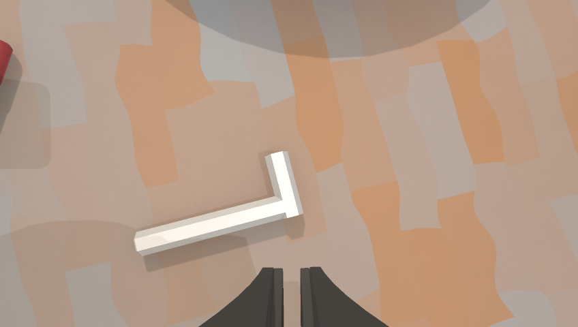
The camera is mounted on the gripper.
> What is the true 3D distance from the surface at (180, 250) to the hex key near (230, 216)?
approx. 2.1 centimeters
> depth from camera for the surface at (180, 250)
approx. 12.7 centimeters
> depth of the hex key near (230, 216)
approx. 12.3 centimeters
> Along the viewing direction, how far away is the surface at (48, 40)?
approx. 13.1 centimeters
